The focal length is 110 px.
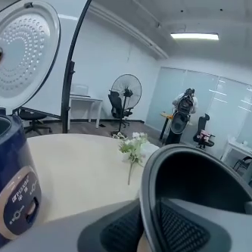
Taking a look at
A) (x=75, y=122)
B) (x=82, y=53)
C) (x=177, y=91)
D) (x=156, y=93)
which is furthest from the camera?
(x=156, y=93)

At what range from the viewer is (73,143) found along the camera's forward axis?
58.1 centimetres

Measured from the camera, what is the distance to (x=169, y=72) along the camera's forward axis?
380.3cm

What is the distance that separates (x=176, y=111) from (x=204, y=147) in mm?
1576

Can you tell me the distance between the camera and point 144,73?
3.900 meters

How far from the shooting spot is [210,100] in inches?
109.99

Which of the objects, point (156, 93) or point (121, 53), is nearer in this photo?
point (121, 53)

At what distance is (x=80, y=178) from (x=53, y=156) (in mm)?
176

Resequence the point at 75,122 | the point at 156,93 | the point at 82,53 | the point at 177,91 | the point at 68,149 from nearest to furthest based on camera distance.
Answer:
the point at 68,149 < the point at 82,53 < the point at 75,122 < the point at 177,91 < the point at 156,93

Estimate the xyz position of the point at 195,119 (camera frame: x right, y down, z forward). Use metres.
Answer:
(2.138, -0.267, 3.137)

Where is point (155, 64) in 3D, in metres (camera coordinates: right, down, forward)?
(1.021, -2.334, 4.006)

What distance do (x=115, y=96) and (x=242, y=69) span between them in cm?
368.0

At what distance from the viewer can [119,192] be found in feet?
1.073

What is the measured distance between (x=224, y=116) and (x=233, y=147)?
54.83 inches

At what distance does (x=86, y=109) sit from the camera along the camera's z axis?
3195mm

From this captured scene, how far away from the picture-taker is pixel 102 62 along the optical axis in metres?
3.017

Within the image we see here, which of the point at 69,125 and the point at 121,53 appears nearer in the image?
the point at 69,125

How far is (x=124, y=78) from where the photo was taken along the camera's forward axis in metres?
2.484

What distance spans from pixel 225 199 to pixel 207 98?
368.4 cm

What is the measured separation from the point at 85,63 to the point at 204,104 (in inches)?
136.81

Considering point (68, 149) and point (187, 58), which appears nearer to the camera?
point (68, 149)

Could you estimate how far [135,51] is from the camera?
11.169 feet

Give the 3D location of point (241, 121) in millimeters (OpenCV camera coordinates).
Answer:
(3052, -246, 2123)
